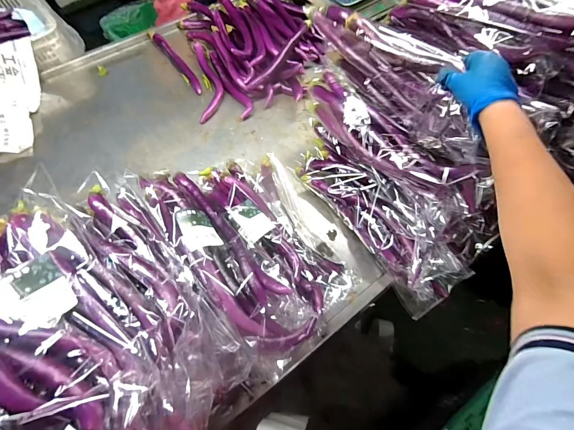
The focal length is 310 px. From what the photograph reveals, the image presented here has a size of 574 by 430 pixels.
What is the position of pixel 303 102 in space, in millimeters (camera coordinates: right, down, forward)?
(47, -317, 878)

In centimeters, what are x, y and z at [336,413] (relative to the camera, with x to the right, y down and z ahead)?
(18.4, 73.8, 116.0)

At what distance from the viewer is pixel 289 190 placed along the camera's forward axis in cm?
71.5

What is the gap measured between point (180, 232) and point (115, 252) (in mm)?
98

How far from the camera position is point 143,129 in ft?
2.739

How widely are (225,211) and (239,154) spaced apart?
0.833 ft

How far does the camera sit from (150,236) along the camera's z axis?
19.84 inches

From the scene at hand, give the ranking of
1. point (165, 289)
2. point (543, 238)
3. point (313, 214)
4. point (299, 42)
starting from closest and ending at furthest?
point (543, 238) → point (165, 289) → point (313, 214) → point (299, 42)

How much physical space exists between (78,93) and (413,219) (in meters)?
1.053

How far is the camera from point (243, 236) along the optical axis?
556mm

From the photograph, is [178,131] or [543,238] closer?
[543,238]

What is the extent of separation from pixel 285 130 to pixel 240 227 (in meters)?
0.377

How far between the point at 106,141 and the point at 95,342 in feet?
2.144

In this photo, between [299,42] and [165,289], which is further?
[299,42]

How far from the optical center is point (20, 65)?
0.864 m

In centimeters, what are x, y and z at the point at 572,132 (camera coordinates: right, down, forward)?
(57.9, -16.7, 63.2)

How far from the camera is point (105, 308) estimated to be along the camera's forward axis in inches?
14.59

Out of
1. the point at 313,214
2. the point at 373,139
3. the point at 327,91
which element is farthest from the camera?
the point at 313,214

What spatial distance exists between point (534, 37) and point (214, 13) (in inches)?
33.66

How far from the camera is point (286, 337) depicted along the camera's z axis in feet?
1.430

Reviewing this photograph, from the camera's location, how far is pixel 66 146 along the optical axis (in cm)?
80.2

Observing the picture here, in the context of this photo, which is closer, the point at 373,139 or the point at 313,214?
the point at 373,139

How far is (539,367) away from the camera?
0.221m
